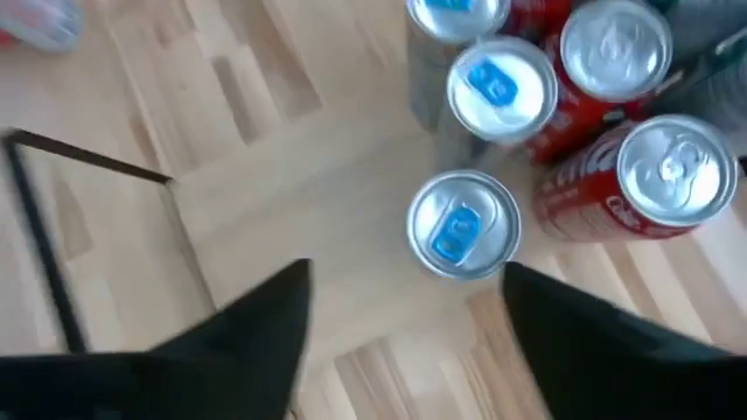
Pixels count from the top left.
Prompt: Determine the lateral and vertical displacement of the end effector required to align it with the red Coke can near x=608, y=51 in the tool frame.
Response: The sideways and vertical offset from the gripper's axis to the red Coke can near x=608, y=51 is 4.1 inches to the right and 2.5 inches up.

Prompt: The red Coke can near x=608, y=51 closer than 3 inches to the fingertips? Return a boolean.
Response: False

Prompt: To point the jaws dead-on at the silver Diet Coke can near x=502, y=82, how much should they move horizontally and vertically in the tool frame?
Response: Adjust 1.9 inches to the right and 2.0 inches up.

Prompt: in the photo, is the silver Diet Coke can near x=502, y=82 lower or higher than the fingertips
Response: In the photo, the silver Diet Coke can near x=502, y=82 appears higher than the fingertips.

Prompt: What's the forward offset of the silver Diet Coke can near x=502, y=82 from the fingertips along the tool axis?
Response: Approx. 3.7 inches.

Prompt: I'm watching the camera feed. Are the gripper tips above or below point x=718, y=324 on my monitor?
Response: In the picture, the gripper tips are above point x=718, y=324.

